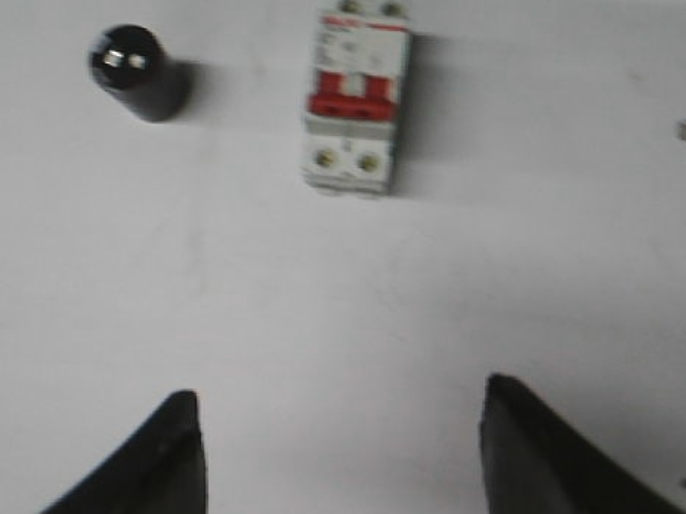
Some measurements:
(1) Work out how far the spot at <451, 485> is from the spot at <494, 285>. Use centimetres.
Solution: That's roughly 9 cm.
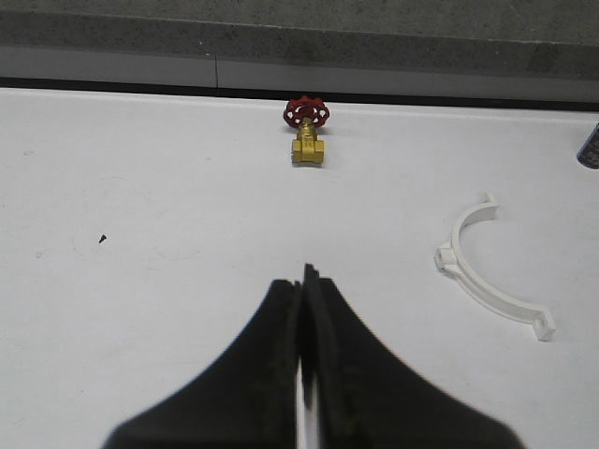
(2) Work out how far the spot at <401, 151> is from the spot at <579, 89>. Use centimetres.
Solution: That's roughly 26 cm.
